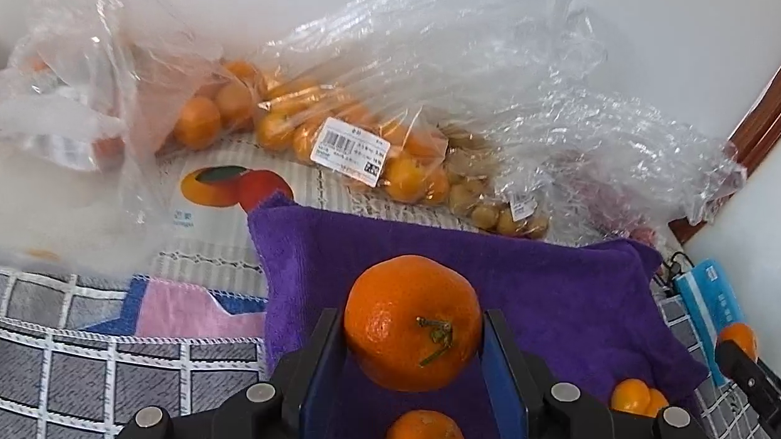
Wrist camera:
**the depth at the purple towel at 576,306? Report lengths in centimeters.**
The purple towel at 576,306 sits about 31.4 centimeters away.

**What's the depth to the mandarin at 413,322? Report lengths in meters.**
Maybe 0.102 meters.

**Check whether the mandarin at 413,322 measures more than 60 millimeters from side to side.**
No.

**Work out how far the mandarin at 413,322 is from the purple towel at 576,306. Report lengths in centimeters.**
Estimated: 26.1 centimeters.

